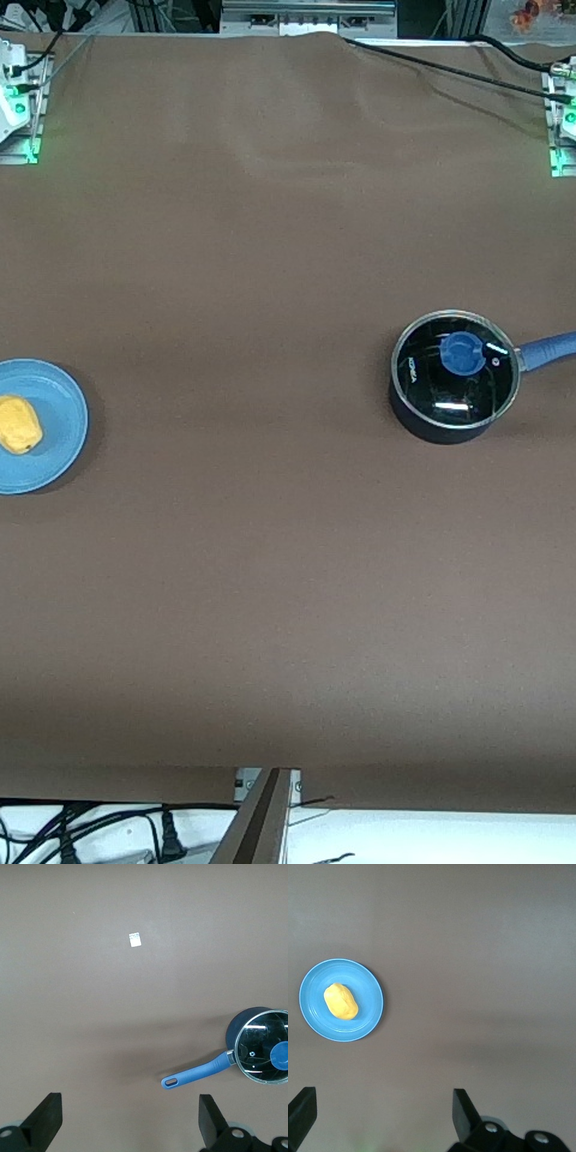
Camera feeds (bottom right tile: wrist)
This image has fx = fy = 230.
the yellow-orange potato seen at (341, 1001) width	6 centimetres
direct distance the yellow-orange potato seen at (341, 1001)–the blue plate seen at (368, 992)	7 centimetres
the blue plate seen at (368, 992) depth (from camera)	55 centimetres
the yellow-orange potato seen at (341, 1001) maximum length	9 centimetres
